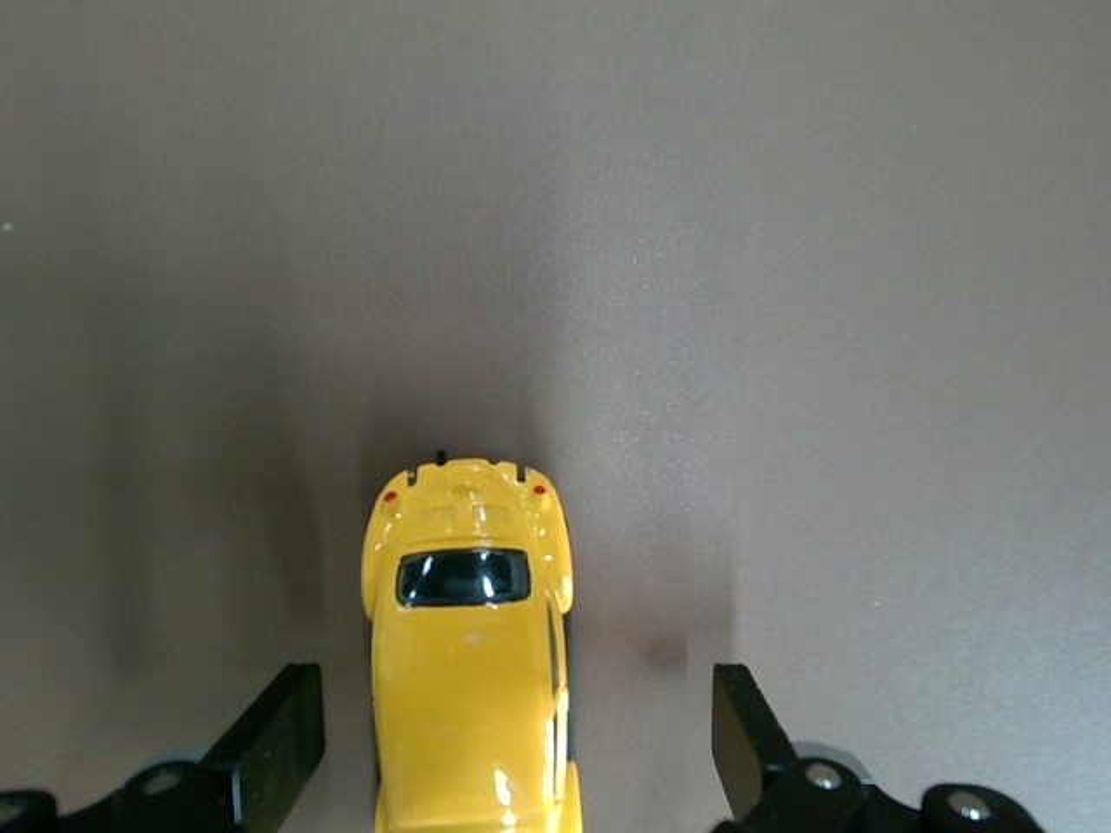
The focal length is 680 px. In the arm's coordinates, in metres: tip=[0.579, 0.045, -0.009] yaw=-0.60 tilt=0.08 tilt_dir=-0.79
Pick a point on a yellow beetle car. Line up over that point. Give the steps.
Yellow beetle car: at (469, 582)
Spot straight below the gripper: (518, 678)
Gap right in the image: about -0.008 m
Gap up in the image: about 0.035 m
Image right, in the arm's axes = (cos(yaw), sin(yaw)) = (cos(-0.60), sin(-0.60)) = (0.825, -0.565)
Image up, in the arm's axes = (-sin(yaw), cos(yaw)) = (0.565, 0.825)
Move = gap right * image right + gap up * image up = -0.008 * (0.825, -0.565) + 0.035 * (0.565, 0.825) = (0.013, 0.033) m
New position = tip + move = (0.579, 0.045) + (0.013, 0.033) = (0.592, 0.078) m
Length of the move = sqrt(0.013^2 + 0.033^2) = 0.035 m
Lined up to begin with (within 0.02 m)? 0.035 >= 0.02, so no
